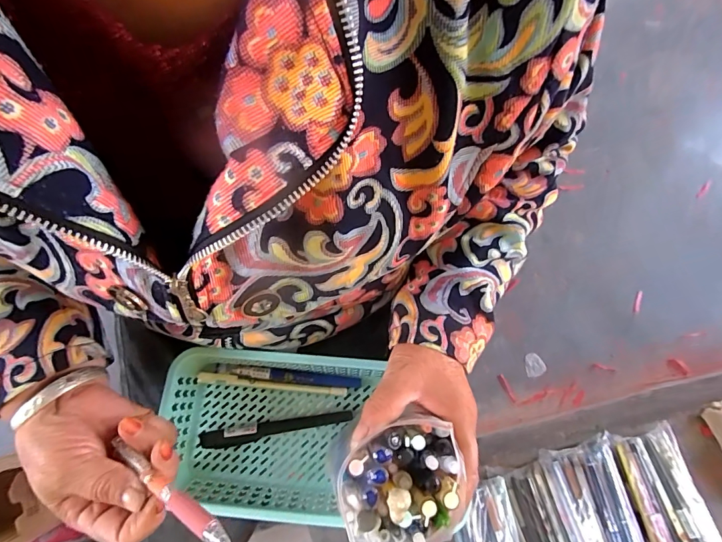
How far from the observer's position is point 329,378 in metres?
0.392

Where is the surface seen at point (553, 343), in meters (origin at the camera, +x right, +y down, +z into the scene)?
(0.400, 0.150, 0.851)

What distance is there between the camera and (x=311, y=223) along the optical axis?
0.214 metres

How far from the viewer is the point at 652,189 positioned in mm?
954

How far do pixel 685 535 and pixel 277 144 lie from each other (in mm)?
703

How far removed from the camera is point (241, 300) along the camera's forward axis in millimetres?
228

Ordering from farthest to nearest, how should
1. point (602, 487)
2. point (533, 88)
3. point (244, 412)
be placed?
point (602, 487) → point (244, 412) → point (533, 88)

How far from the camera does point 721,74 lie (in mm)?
1064

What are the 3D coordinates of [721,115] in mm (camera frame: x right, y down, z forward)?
(936, -407, 1046)

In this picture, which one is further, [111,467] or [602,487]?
[602,487]

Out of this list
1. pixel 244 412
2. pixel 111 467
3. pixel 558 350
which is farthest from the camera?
pixel 558 350

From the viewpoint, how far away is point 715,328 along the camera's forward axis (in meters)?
0.867

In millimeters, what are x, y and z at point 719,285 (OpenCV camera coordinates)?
(781, 30, 895)

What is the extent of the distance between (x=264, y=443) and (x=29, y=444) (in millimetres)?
183

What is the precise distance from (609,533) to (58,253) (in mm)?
672

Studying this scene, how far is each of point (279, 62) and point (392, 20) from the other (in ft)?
0.182

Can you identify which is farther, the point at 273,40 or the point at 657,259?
the point at 657,259

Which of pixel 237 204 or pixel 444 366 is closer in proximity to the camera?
pixel 237 204

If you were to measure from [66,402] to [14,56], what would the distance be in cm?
24.5

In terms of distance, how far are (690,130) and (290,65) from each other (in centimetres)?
126.1

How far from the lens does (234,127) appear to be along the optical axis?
0.146m

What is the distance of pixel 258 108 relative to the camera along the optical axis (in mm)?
149

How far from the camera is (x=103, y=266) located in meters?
0.212
